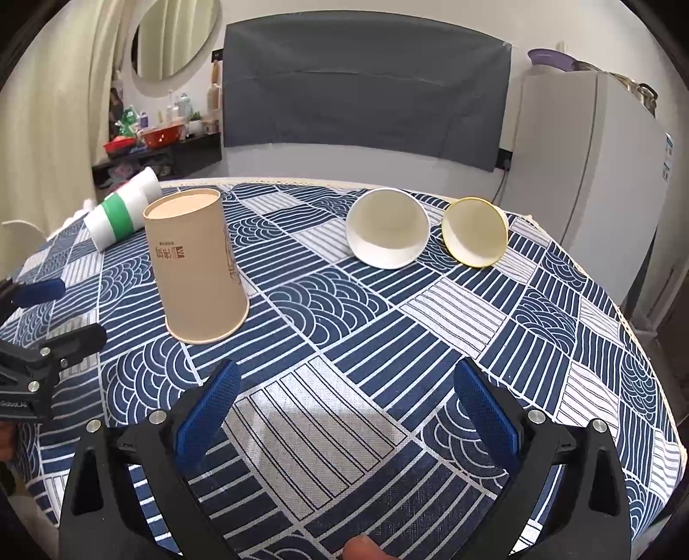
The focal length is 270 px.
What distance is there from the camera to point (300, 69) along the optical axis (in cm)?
75.1

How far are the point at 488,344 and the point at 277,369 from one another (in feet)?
0.496

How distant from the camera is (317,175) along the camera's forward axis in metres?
1.020

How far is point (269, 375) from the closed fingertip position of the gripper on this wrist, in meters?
0.050

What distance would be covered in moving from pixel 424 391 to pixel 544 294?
0.208 m

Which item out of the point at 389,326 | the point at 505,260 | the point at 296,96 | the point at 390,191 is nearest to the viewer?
the point at 389,326

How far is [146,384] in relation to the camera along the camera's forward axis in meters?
0.123

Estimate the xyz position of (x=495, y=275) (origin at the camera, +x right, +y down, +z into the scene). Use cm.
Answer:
(16.5, -1.1, 25.5)

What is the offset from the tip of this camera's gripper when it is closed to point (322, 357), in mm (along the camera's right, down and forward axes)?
(-15, 8, 30)

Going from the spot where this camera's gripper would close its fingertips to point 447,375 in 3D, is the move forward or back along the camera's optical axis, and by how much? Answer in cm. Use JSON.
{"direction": "forward", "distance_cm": 2.4}

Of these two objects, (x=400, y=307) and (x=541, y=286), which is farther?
(x=541, y=286)

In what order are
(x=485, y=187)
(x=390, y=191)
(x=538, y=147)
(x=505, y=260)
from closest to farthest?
(x=390, y=191) < (x=505, y=260) < (x=538, y=147) < (x=485, y=187)

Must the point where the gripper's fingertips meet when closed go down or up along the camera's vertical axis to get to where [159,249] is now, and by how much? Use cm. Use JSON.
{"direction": "up", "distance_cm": 5.7}

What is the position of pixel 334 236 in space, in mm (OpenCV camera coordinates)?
(-10, -54, 289)

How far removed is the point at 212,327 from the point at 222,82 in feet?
3.859

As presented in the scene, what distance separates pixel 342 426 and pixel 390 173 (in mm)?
1015

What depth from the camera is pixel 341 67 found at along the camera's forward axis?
2.420 feet

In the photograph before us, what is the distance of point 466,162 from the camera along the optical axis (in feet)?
2.940

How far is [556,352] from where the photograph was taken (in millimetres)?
167

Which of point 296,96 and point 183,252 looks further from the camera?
point 296,96

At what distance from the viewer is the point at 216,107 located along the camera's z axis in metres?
0.852

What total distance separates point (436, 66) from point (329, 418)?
1101 mm

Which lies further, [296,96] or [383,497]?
[296,96]

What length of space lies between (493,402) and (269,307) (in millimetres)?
161

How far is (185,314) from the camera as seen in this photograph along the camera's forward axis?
0.145 m

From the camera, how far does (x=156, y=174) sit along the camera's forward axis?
0.811m

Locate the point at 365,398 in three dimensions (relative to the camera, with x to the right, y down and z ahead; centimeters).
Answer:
(1.2, 6.3, 13.9)
